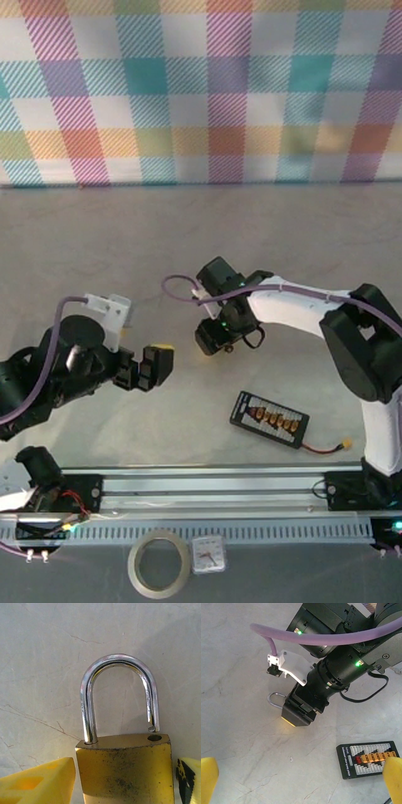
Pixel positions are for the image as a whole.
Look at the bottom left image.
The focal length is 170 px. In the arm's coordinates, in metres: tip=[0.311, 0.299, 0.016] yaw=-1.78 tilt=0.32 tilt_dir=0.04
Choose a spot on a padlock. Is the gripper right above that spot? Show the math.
Padlock: at (124, 771)
Spot straight below the gripper: (125, 766)
Gap right in the picture ≈ 0.002 m
Gap up in the picture ≈ 0.006 m (measured in the arm's xy plane; from this camera angle, the point appears below the landing spot)
Picture right, in the arm's axes = (cos(yaw), sin(yaw)) = (cos(-1.78), sin(-1.78)) = (-0.208, -0.978)
Picture up, in the arm's axes = (-sin(yaw), cos(yaw)) = (0.978, -0.208)
Move = gap right × picture right + gap up × picture up = 0.002 × (-0.208, -0.978) + 0.006 × (0.978, -0.208) = (0.005, -0.003) m
New position = tip + move = (0.311, 0.299) + (0.005, -0.003) = (0.316, 0.296) m
Length of the move = √(0.005² + (-0.003)²) = 0.006 m
Lined up (within 0.02 m)? 0.006 < 0.02, so yes
